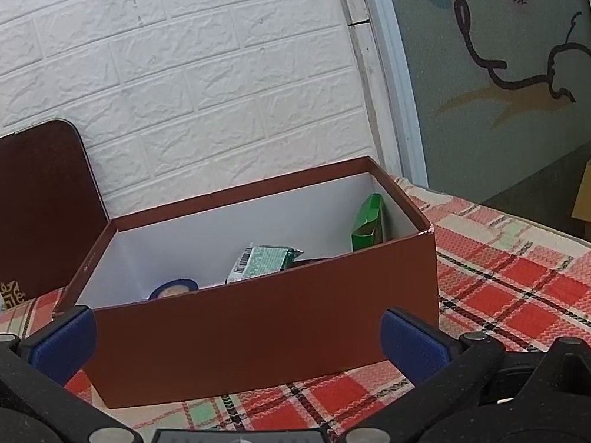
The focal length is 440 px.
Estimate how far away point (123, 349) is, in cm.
30.4
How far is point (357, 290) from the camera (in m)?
0.281
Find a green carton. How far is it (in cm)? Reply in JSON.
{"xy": [369, 223], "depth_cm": 38.0}
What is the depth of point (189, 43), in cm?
63.1
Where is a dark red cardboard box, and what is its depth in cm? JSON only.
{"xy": [266, 340], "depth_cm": 29.8}
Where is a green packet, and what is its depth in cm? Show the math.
Position in the image: (264, 261)
Edge pixels: (232, 266), (297, 250)
Size in pixels = sqrt((297 - 232)^2 + (266 - 250)^2) = 67 px
Physical size: about 6.3 cm
Distance from the camera = focal length * physical size / size in pixels = 440 * 6.3 / 67 = 41.4 cm
